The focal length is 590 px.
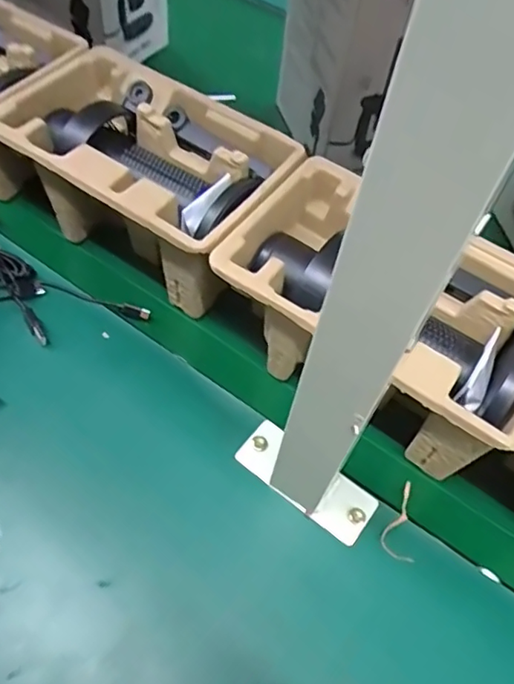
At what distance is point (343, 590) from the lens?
1.294ft

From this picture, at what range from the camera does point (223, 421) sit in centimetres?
44.2

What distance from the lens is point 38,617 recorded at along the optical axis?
0.36 m

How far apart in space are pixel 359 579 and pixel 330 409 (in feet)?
0.61

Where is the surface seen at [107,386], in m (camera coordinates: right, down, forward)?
(-0.119, 0.036, 0.463)

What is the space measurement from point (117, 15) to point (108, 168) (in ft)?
0.97

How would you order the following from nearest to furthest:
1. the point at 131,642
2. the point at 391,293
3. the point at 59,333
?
the point at 391,293, the point at 131,642, the point at 59,333

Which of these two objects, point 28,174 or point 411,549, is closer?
point 411,549

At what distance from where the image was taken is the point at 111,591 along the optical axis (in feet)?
1.23

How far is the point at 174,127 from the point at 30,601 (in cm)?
37.1

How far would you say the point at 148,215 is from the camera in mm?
410

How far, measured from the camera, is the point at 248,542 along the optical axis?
0.40 meters

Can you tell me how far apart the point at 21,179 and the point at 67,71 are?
110 millimetres

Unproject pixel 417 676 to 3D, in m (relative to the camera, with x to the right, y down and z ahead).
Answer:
(0.103, 0.216, 0.388)

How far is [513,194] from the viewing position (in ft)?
1.89

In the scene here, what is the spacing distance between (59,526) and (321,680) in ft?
0.65

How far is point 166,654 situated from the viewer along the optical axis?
36.1 centimetres

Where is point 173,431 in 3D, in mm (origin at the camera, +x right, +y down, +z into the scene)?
(-63, 68, 444)

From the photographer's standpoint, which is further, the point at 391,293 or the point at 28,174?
the point at 28,174

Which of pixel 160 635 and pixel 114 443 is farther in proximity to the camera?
pixel 114 443

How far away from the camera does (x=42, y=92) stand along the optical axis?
483mm

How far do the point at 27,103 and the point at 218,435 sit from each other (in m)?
0.31

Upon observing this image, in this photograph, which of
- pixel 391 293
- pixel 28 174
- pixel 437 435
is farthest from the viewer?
pixel 28 174
